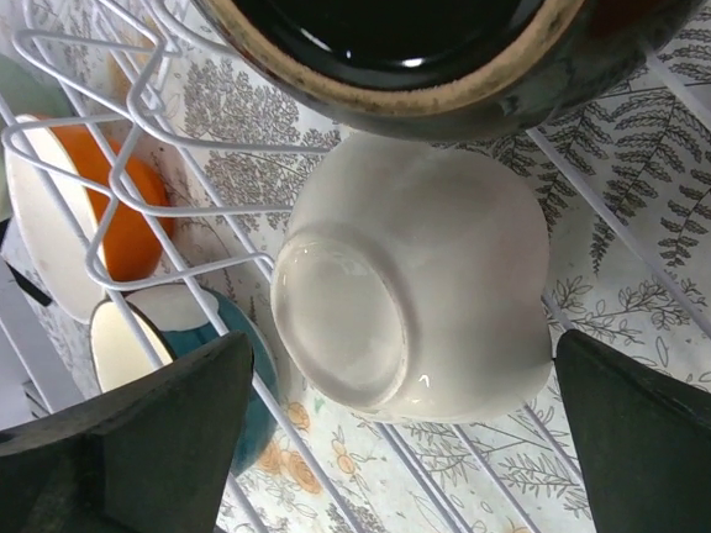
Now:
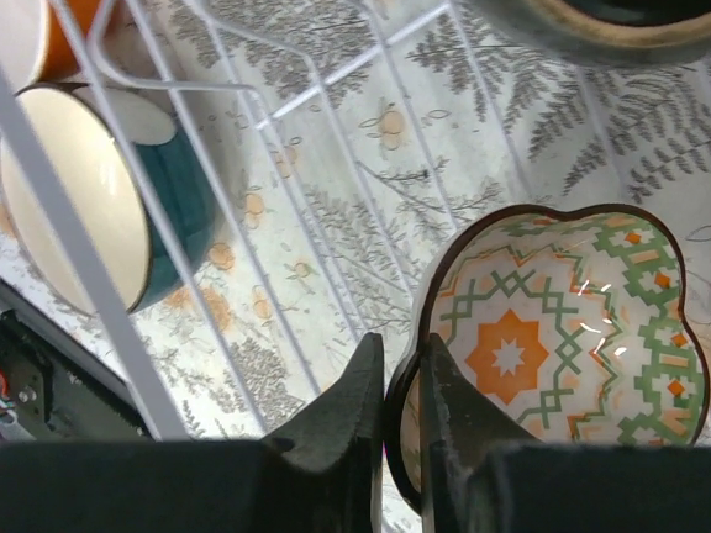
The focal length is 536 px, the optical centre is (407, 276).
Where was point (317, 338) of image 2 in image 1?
[402, 487]
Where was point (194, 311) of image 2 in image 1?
[290, 476]
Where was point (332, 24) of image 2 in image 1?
hidden
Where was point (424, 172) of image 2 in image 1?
hidden
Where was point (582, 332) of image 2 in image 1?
hidden
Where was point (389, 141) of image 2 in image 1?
hidden
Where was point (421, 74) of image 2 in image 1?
hidden
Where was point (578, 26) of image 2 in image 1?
[389, 102]
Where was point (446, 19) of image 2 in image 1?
hidden
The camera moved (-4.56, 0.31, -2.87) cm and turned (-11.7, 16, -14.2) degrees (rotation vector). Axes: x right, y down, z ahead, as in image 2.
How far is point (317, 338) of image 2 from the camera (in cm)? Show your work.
Match in image 1: (402, 487)
Lens distortion: small
With the camera's turn undone = (402, 487) rotated by (11.7, -16, 14.2) degrees = (214, 351)
Parallax in x = 214 - 317 = -103 px
Pixels from centre = 214 - 407 = -193 px
Depth = (focal length * move right - pixels from centre * move ahead) / parallax = (536 * (-4.56) - (-193) * (-2.87)) / (-103) = (-2444.16 - 553.91) / (-103) = -2998.07 / (-103) = 29.1 cm
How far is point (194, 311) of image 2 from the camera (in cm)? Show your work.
Match in image 1: (290, 476)
Lens distortion: small
With the camera's turn undone = (290, 476) rotated by (11.7, -16, 14.2) degrees = (93, 319)
Parallax in x = 93 - 194 = -101 px
Pixels from centre = 93 - 407 = -314 px
Depth = (focal length * move right - pixels from centre * move ahead) / parallax = (536 * (-4.56) - (-314) * (-2.87)) / (-101) = (-2444.16 - 901.18) / (-101) = -3345.34 / (-101) = 33.1 cm
